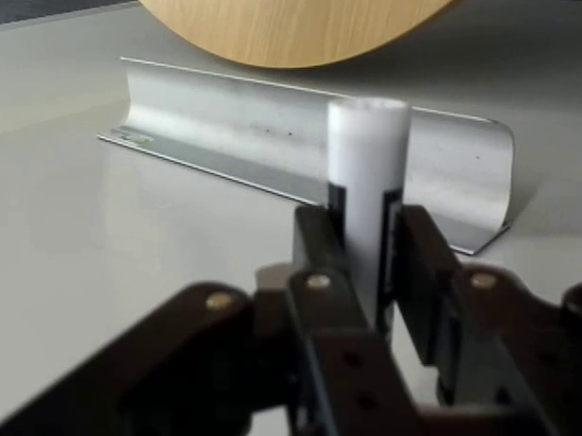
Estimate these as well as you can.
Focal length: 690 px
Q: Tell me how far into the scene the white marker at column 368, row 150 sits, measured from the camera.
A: About 15.9 cm
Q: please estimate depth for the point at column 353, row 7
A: About 61.0 cm
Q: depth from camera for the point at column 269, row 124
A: About 42.0 cm
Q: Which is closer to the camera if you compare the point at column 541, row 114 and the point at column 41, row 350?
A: The point at column 41, row 350
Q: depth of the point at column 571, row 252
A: About 33.4 cm
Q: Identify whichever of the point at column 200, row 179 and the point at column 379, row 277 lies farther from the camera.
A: The point at column 200, row 179
